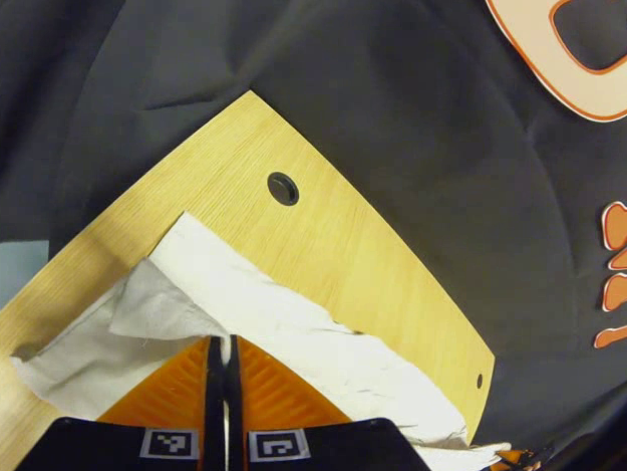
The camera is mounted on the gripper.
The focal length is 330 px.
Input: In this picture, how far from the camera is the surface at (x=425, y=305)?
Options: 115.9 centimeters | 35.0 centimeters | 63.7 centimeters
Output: 63.7 centimeters
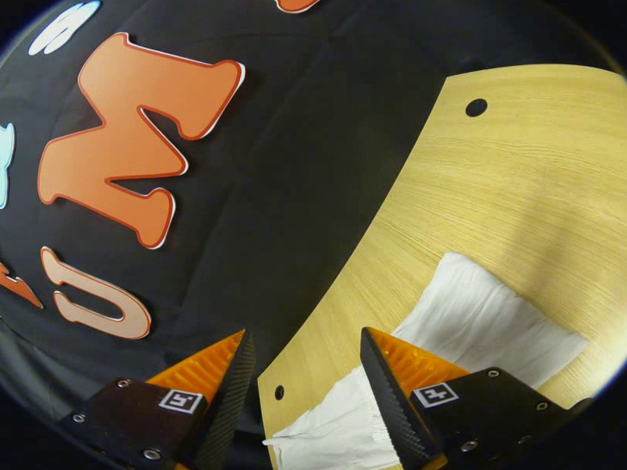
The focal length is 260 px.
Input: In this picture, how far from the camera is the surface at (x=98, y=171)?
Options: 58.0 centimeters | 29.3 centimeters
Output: 29.3 centimeters
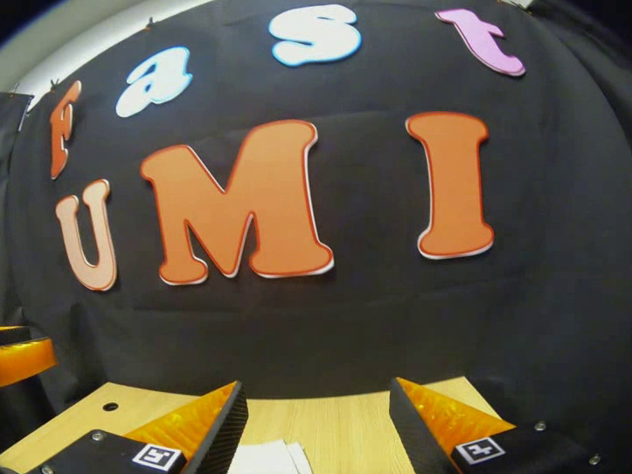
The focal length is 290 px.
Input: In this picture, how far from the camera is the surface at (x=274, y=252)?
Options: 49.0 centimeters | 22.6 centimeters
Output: 49.0 centimeters
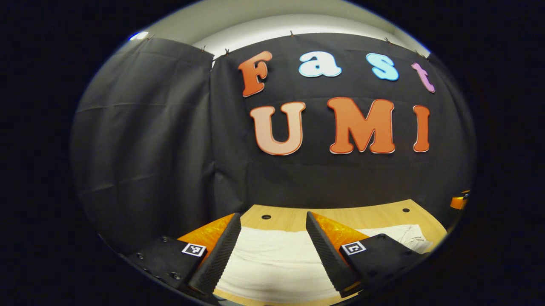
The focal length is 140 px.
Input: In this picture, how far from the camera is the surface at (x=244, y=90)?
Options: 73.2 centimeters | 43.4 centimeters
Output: 73.2 centimeters
